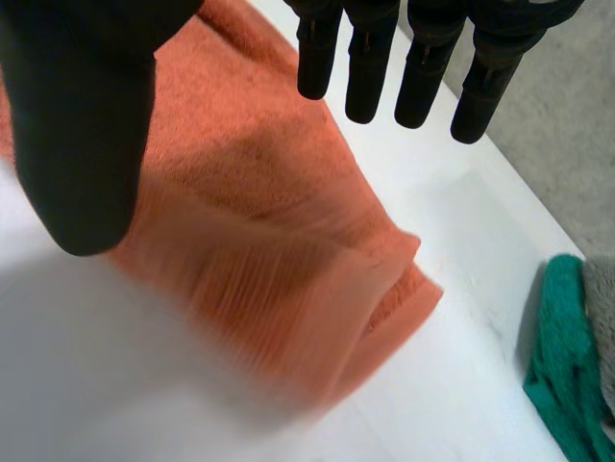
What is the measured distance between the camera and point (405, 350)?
22.7cm

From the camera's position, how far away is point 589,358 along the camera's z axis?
0.261m

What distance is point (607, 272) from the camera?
0.308 meters
